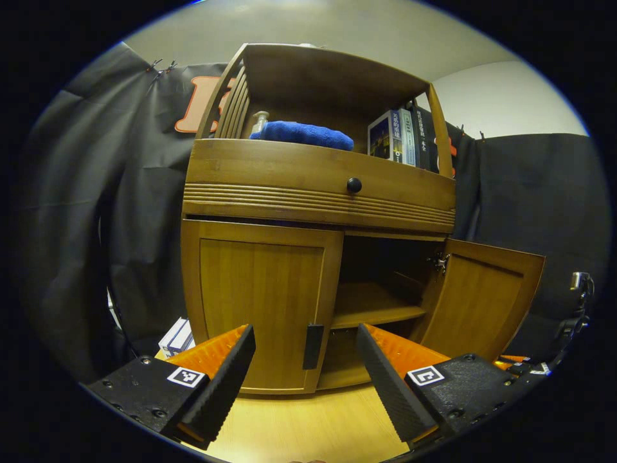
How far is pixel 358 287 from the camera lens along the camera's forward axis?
59.0 cm

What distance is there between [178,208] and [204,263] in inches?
17.02

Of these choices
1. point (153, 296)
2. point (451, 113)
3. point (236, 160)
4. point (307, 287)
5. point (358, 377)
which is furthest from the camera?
point (451, 113)

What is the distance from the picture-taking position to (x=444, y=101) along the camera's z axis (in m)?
0.957

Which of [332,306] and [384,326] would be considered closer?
[332,306]

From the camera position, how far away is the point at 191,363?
77 millimetres

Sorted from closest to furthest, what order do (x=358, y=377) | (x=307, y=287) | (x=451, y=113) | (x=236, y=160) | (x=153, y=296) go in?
1. (x=236, y=160)
2. (x=307, y=287)
3. (x=358, y=377)
4. (x=153, y=296)
5. (x=451, y=113)

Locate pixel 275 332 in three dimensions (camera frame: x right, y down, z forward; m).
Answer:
(-0.060, 0.208, 0.330)

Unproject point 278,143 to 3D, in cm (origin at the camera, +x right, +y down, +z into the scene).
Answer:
(-4.6, -15.6, 29.2)

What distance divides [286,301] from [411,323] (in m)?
0.378

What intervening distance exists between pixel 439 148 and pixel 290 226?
0.413 meters

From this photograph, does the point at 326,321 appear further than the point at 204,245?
Yes

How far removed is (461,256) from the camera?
32.1cm

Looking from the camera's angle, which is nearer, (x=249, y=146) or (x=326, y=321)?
(x=249, y=146)

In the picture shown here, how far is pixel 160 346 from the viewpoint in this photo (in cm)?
30.3

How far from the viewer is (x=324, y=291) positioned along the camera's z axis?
33.6cm

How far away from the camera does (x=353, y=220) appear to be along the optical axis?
0.319 meters

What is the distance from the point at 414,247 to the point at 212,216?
0.480 metres

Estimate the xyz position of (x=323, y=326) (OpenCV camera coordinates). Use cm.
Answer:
(2.8, 19.5, 33.4)

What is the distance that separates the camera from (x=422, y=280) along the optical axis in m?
0.444

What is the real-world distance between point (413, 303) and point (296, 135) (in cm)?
51.7

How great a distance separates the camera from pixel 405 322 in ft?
1.595

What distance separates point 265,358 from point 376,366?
0.341 metres
